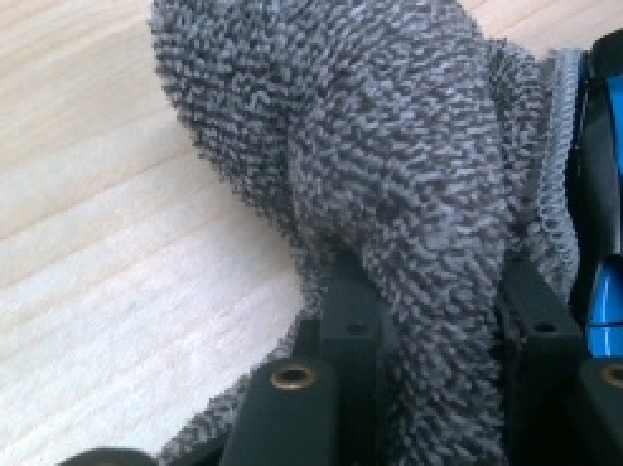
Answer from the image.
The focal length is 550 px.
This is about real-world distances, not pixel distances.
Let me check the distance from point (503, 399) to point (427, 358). 0.5 in
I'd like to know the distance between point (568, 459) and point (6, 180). 4.8 in
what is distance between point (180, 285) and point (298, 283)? 1.0 in
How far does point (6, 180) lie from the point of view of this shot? 5.0 in
